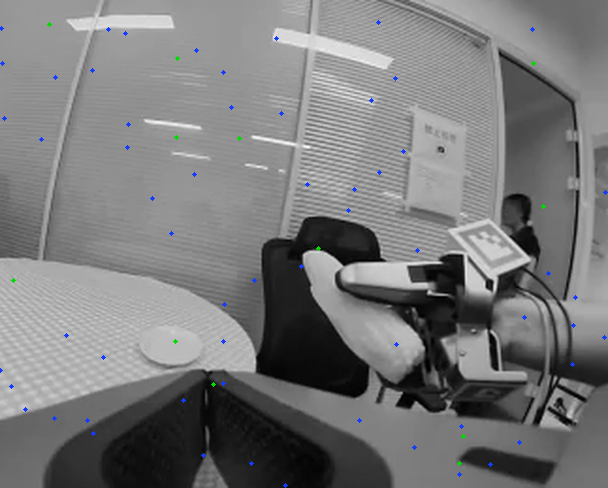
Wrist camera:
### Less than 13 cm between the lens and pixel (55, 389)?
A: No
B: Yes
A

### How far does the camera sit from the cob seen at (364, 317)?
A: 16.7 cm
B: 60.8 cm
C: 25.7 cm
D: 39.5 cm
C

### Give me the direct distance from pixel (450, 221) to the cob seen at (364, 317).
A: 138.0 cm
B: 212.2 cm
A

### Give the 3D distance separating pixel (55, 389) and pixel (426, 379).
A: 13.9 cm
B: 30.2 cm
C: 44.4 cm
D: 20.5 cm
C

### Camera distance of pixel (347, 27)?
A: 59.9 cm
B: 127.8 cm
B

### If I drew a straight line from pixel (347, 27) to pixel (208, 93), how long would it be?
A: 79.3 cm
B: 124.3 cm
A

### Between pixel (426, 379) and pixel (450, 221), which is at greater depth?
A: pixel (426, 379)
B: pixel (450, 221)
B

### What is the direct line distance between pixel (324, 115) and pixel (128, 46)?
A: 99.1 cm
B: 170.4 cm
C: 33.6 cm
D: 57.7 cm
A

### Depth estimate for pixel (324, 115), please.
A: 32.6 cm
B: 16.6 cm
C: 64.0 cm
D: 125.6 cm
D

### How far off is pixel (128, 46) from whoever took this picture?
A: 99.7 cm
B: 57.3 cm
A

